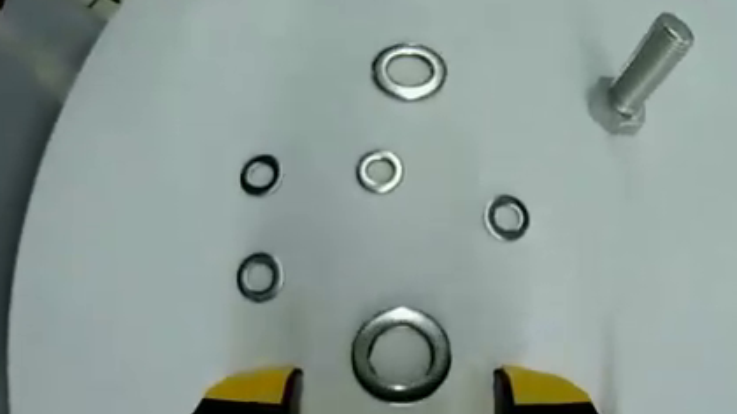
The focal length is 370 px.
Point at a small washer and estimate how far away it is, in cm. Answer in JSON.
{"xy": [404, 51], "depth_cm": 17.5}
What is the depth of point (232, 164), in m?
0.154
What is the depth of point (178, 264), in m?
0.139
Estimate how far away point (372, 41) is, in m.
0.178
